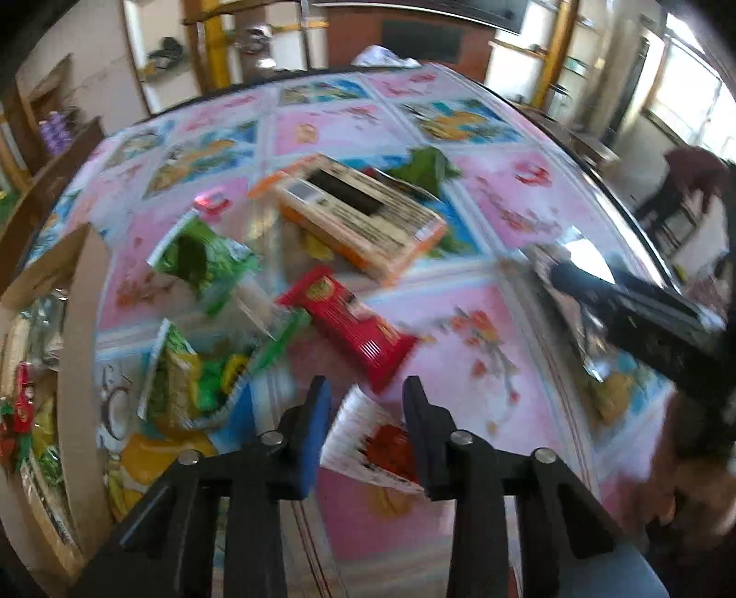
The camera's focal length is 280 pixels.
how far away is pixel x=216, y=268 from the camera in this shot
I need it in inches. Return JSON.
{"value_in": 5.4}

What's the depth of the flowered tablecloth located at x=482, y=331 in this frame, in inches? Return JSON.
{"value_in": 5.8}

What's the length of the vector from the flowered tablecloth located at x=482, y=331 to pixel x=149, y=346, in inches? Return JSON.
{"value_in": 7.8}

